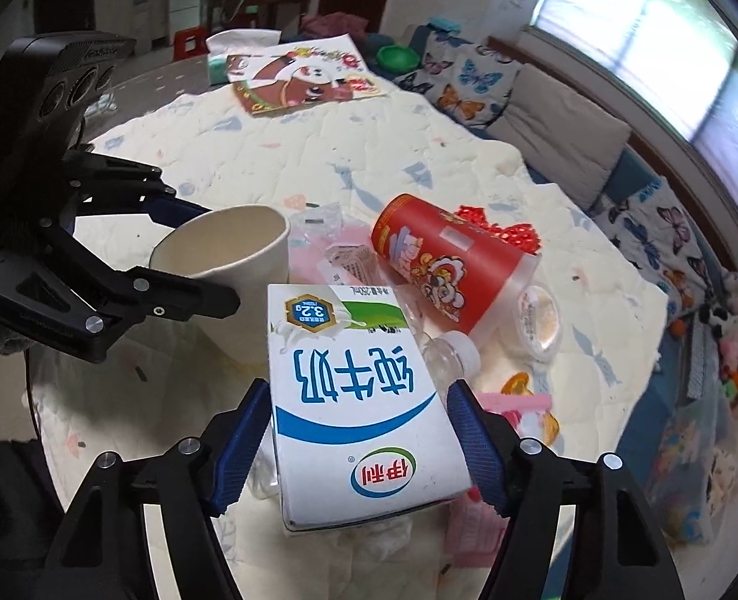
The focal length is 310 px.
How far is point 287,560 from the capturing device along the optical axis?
13.7cm

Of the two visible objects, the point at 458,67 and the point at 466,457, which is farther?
the point at 458,67

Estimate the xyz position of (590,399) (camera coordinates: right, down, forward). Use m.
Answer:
(0.221, 0.098, 0.238)

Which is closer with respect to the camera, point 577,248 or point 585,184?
point 577,248

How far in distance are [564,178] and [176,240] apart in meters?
1.428

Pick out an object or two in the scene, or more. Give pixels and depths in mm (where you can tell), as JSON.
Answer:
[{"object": "clear bottle", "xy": [449, 354]}, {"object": "small jelly cup", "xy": [539, 322], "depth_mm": 233}]

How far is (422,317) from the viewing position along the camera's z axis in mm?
247

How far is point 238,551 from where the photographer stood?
132mm

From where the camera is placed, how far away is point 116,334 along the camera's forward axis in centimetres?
8.6

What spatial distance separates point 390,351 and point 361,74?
1.849ft

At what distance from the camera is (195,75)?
475 mm

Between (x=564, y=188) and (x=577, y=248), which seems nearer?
(x=577, y=248)

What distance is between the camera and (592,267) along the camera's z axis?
33.5 centimetres

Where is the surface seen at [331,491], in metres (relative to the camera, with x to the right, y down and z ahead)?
(-0.011, 0.057, 0.079)

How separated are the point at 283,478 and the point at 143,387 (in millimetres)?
163

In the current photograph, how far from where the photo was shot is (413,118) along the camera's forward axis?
0.440m

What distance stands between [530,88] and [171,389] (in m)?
1.625

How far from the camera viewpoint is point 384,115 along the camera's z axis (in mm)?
426
